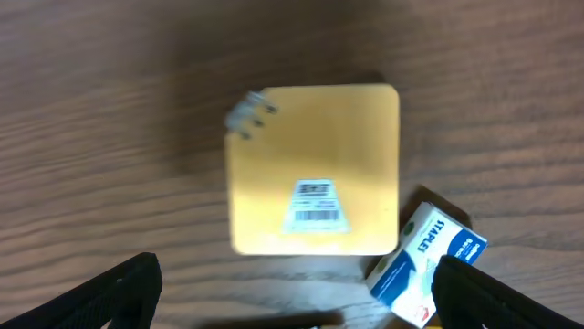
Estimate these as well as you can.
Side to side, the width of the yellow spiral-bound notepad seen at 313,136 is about 80 millimetres.
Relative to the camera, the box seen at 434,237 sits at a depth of 135 millimetres.
